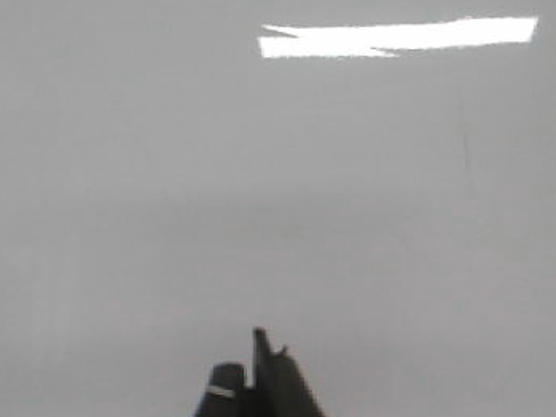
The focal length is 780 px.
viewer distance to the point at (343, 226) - 34.3 centimeters.
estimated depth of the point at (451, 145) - 33.4 centimeters.
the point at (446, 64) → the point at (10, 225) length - 20.4 centimeters.
